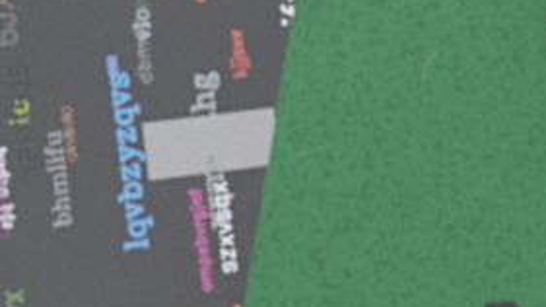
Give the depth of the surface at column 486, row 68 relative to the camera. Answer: 17.0 in.
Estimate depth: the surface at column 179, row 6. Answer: 16.1 in.
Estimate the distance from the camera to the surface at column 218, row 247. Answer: 16.5 in.
